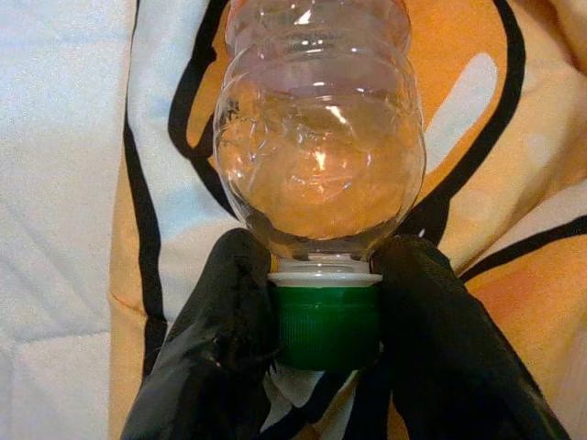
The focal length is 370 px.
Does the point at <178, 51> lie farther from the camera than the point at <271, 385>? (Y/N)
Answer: Y
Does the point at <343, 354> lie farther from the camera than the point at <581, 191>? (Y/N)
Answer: N
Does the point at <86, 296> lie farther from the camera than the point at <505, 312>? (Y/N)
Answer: Y
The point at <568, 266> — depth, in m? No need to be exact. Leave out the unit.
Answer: 0.09
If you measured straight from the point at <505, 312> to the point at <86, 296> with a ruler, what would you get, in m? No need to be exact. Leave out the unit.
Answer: 0.13
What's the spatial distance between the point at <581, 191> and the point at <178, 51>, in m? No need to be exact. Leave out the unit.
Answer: 0.13
